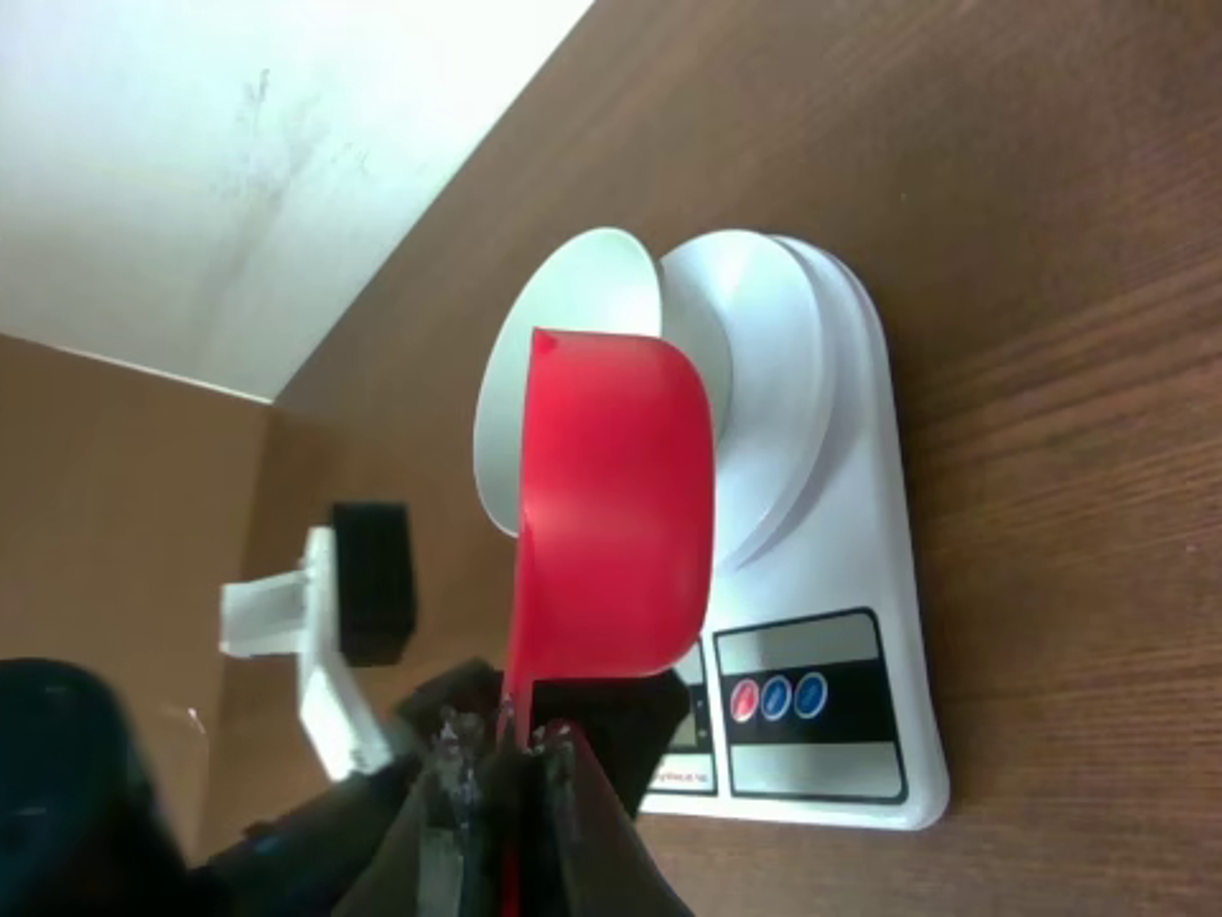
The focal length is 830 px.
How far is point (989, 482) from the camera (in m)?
0.248
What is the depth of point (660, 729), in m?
0.259
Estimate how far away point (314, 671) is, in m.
0.232
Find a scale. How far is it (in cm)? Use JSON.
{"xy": [803, 747], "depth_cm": 26.0}
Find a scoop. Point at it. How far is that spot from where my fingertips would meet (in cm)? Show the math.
Where the fingertips would meet: pixel (526, 761), depth ≈ 9.5 cm
Scoop: pixel (617, 480), depth ≈ 11.0 cm
Ahead = object depth - fingertip depth = 11.0 - 9.5 = 1.5 cm
Right of the fingertips ≈ 1.2 cm
Down from the fingertips ≈ -3.2 cm
Total distance = √(ahead² + right² + down²) = √(1.5² + 1.2² + (-3.2)²) = 3.7 cm
